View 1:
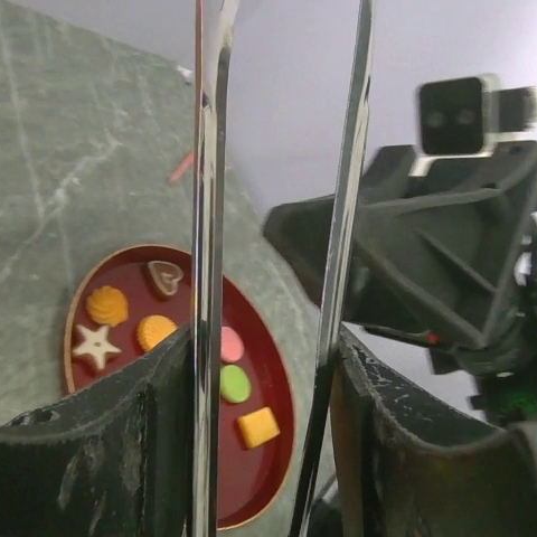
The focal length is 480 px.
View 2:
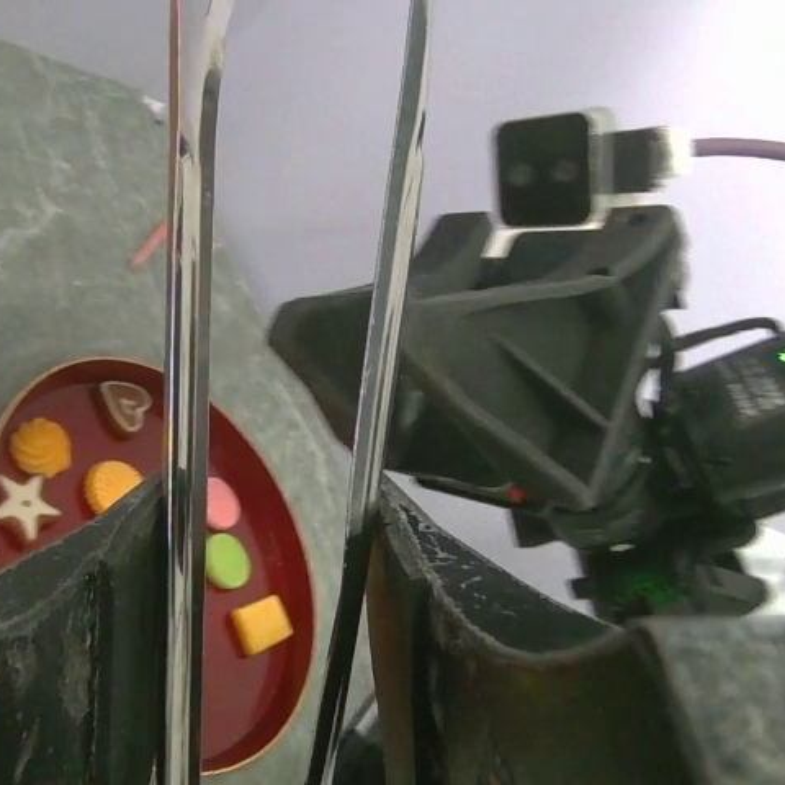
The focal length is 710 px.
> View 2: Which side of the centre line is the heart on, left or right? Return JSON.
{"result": "left"}
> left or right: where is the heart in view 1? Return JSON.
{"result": "left"}
